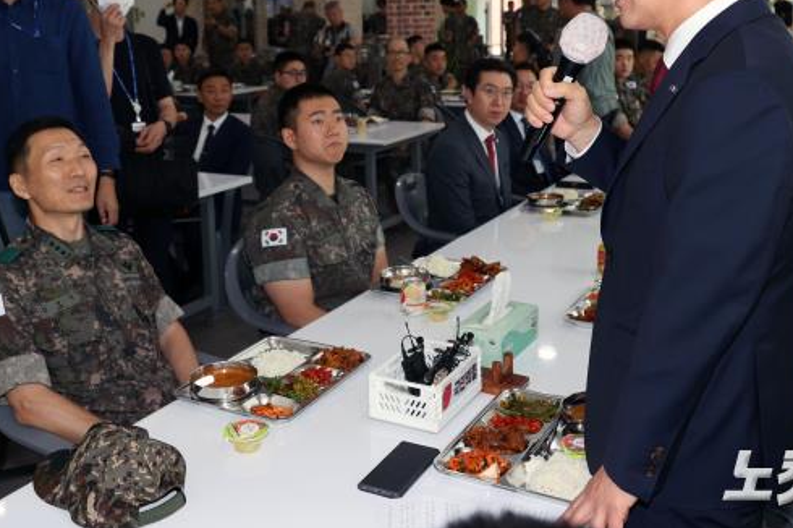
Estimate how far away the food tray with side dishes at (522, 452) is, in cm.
156.5
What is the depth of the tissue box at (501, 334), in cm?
206.4
